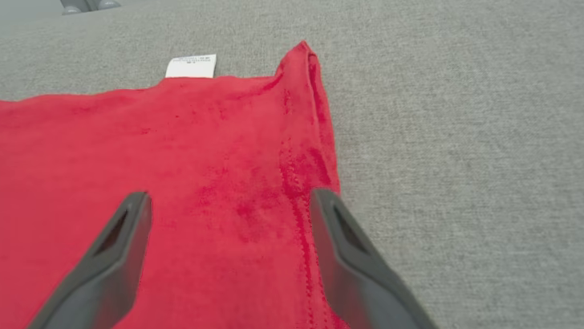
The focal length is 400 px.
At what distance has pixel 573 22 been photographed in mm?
246

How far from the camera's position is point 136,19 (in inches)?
11.44

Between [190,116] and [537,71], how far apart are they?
171mm

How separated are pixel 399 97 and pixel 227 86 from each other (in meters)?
0.08

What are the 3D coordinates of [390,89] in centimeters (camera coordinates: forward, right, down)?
(20.9, 4.7, -3.7)

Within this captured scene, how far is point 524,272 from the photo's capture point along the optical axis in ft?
0.48

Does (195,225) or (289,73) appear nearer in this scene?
(195,225)

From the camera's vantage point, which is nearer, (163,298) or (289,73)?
(163,298)

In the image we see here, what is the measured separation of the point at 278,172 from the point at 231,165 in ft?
0.07

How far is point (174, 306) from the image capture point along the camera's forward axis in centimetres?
13.3

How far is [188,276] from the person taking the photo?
0.14 meters

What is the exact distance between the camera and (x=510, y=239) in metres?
0.15

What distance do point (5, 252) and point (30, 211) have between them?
0.81 inches

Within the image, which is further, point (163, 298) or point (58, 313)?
point (163, 298)

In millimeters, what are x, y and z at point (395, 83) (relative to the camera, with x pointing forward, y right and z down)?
(212, 51, -40)

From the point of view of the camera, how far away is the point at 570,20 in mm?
248

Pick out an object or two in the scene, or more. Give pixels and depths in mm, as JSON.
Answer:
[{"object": "little white tag", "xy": [192, 65], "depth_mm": 223}]

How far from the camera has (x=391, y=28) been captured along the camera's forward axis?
0.25 m
